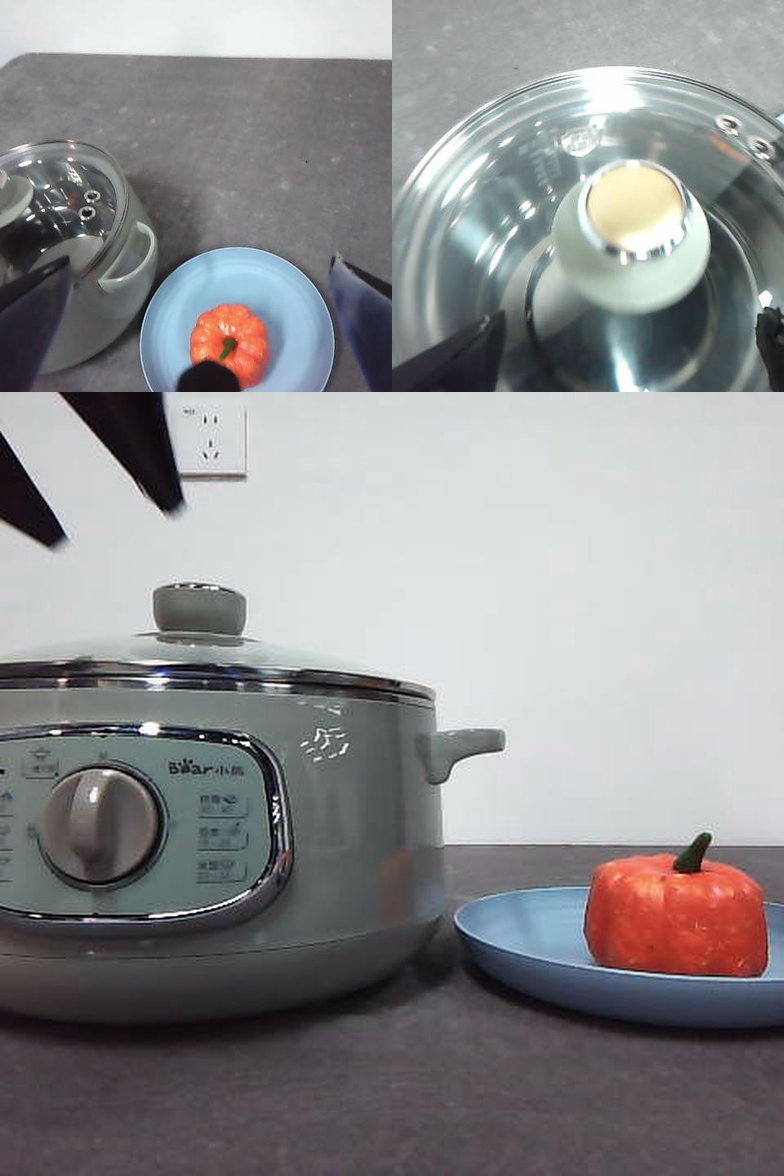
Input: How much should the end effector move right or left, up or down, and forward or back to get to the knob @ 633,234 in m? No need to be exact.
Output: Right by 0.00 m, up by 0.01 m, forward by 0.05 m
